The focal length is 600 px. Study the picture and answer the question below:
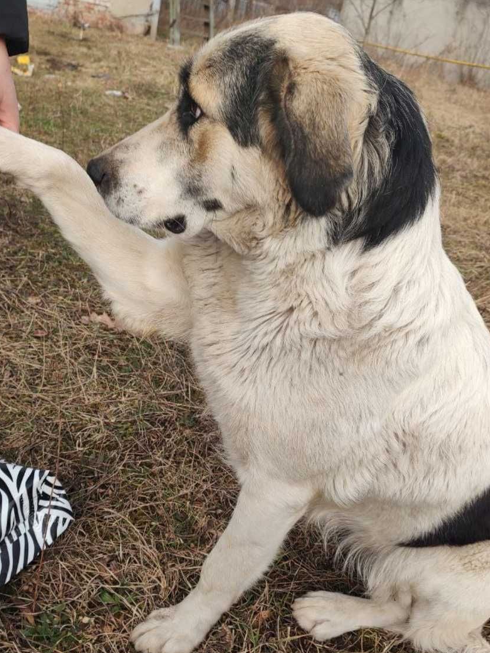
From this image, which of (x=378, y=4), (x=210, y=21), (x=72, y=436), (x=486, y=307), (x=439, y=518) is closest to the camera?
(x=439, y=518)

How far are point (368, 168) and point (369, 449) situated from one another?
35.3 inches

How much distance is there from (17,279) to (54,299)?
0.30 m

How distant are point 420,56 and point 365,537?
2720 cm

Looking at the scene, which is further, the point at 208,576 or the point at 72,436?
the point at 72,436

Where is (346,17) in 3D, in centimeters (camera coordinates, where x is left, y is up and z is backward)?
(-532, 1619, -3176)

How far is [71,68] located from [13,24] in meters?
8.83

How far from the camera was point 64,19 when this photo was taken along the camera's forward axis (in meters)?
16.2

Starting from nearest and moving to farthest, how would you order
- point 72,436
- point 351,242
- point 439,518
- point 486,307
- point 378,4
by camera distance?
point 351,242, point 439,518, point 72,436, point 486,307, point 378,4

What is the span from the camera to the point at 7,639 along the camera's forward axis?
201cm

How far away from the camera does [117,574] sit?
2.35 m

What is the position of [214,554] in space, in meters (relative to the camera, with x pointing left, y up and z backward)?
(0.11, -0.79, -2.07)

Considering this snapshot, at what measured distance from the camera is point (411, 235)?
6.11 feet

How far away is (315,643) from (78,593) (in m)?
0.94

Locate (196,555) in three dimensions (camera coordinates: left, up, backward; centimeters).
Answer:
(21, -97, -252)

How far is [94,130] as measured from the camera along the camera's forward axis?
21.8ft

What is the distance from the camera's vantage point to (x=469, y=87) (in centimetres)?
2081

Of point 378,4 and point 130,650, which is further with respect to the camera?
point 378,4

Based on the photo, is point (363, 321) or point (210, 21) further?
point (210, 21)

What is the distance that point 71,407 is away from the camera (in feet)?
9.98

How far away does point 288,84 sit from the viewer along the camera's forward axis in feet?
5.69

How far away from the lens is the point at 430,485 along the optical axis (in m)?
2.09

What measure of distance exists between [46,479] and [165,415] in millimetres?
817
